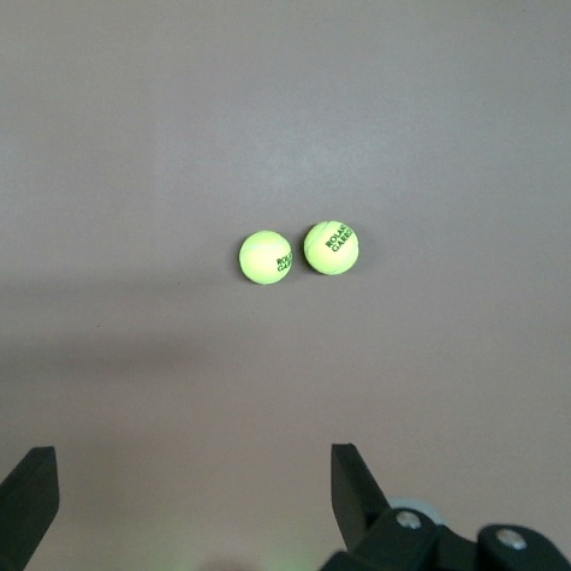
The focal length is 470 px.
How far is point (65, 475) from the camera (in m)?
0.692
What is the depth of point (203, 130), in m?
0.609
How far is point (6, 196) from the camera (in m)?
0.625
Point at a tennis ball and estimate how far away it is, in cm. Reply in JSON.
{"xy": [266, 251], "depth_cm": 57.6}
